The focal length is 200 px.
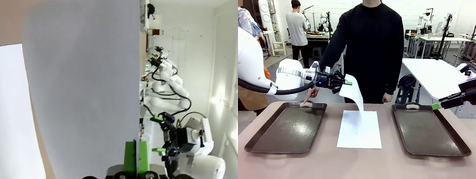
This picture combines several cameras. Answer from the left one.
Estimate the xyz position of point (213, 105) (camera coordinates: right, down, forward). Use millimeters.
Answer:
(2230, 376, 4352)

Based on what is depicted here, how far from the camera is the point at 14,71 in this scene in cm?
31.4

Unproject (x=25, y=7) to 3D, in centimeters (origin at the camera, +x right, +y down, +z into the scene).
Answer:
(-17.5, -15.4, 32.2)

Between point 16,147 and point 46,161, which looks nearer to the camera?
point 16,147

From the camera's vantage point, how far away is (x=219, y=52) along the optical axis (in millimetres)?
3845

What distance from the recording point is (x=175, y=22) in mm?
4173

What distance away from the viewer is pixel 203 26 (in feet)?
13.324

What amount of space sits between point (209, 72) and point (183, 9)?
1.583 m

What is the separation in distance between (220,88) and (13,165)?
4267mm

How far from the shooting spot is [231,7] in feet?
9.824

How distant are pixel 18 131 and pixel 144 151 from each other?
28.7 cm

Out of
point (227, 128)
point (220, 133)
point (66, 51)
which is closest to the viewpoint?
point (66, 51)

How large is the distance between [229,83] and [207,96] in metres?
1.138

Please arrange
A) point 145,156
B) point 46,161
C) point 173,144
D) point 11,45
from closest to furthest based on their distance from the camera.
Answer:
point 145,156
point 11,45
point 46,161
point 173,144

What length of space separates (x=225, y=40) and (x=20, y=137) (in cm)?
400.7

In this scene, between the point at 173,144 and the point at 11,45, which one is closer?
the point at 11,45

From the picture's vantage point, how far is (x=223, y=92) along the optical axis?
3688mm

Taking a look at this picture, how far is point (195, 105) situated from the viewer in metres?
4.600

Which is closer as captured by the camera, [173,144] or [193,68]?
[173,144]

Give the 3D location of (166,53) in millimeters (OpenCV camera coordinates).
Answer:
(1085, -833, 4413)

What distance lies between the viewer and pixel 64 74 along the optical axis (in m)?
0.178

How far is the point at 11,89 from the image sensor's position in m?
0.307

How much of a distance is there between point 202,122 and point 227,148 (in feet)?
11.109
